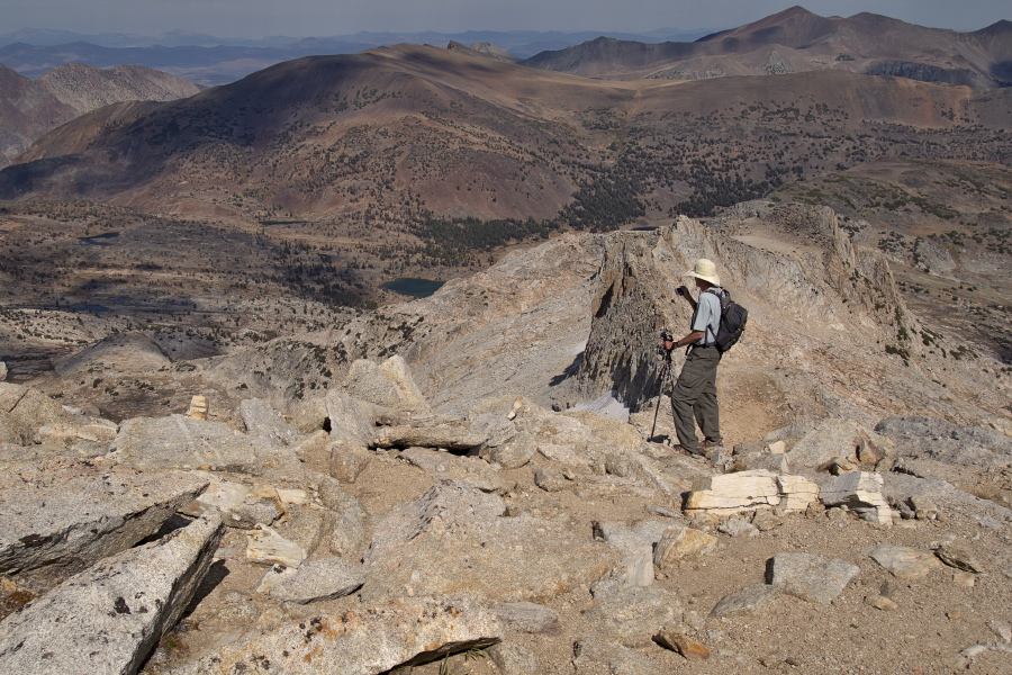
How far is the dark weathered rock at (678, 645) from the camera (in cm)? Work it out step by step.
Endpoints: (656, 633), (707, 657)
Actual size ≈ 33.1 cm
Size in pixels = sqrt((707 - 656)^2 + (657 - 633)^2) = 56 px
Focal length ≈ 730 px
Depth = focal length * actual size / size in pixels = 730 * 33.1 / 56 = 431.5 cm
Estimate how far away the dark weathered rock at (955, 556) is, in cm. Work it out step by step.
Endpoints: (934, 552), (981, 567)
Actual size ≈ 33.7 cm
Size in pixels = sqrt((981 - 934)^2 + (567 - 552)^2) = 49 px
Depth = focal length * actual size / size in pixels = 730 * 33.7 / 49 = 502.1 cm
